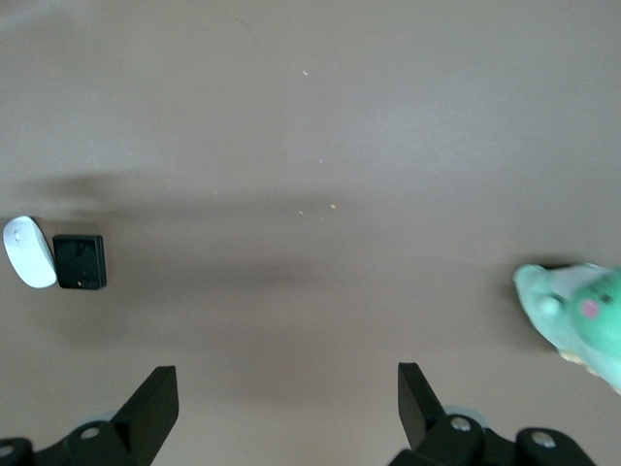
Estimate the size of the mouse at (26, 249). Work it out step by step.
Real size ≈ 11.1 cm
Endpoints: (13, 220), (44, 287)
Size in pixels = √((44 − 13)² + (287 − 220)²) = 74 px
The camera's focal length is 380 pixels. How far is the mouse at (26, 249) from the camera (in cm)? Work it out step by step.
Depth = focal length × real size ÷ size in pixels = 380 × 11.1 ÷ 74 = 57.0 cm
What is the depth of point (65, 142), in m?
0.545
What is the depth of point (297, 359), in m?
0.562
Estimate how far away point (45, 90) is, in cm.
53.5
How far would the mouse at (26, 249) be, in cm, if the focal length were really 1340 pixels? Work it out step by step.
Depth = focal length × real size ÷ size in pixels = 1340 × 11.1 ÷ 74 = 201.0 cm
